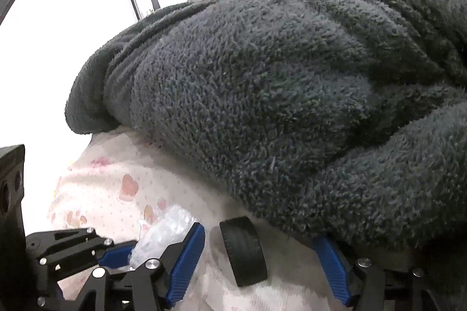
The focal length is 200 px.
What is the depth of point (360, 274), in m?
0.068
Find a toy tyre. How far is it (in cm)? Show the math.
Pixel: (244, 252)
Edge pixels: (227, 255), (261, 246)
Span in pixels = √((261 - 227)² + (255 - 246)²) = 35 px
Actual span ≈ 2.1 cm
Depth = focal length × actual span / span in pixels = 200 × 2.1 / 35 = 12.0 cm
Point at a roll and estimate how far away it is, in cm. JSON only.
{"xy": [165, 228], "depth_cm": 11.8}
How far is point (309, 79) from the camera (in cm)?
9.4
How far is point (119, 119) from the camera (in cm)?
25.6
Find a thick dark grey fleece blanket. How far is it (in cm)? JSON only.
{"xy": [291, 99], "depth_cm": 9.6}
